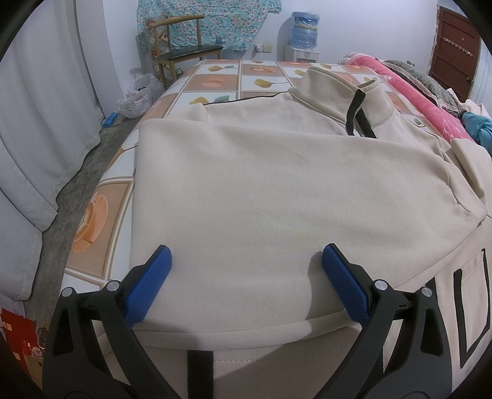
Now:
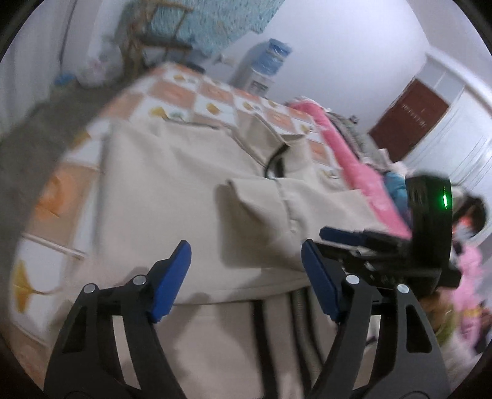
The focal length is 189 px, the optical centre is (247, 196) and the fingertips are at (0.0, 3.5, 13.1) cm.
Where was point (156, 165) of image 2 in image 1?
[201, 153]
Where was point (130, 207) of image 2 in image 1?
[170, 211]
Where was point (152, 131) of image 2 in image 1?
[191, 118]
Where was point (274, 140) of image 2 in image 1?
[345, 89]
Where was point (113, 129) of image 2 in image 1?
[140, 129]
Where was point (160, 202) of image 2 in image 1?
[214, 195]
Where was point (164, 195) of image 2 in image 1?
[218, 185]
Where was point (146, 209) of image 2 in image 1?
[193, 209]
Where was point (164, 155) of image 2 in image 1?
[211, 137]
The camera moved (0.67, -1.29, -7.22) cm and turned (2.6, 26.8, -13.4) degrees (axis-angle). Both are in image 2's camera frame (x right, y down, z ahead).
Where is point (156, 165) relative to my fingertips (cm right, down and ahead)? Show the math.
In image 1: (201, 153)
Lens distortion: too large to triangulate
Estimated depth ~ 20.2 cm
Right of the camera ~ -10.8 cm
Down from the camera ~ -3.6 cm
From the fingertips = (right, down, depth) - fingertips = (-10.8, -3.6, 20.2) - (0.0, 3.5, 13.1) = (-10.8, -7.1, 7.1) cm
If I closed now, would that point be between the fingertips? no
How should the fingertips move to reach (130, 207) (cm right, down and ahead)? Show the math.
In image 1: (170, 211)
Lens distortion: too large to triangulate
Estimated depth ~ 15.8 cm
Right of the camera ~ -11.4 cm
Down from the camera ~ 1.1 cm
From the fingertips = (right, down, depth) - fingertips = (-11.4, 1.1, 15.8) - (0.0, 3.5, 13.1) = (-11.4, -2.4, 2.7) cm
If I closed now, would that point be between the fingertips? no
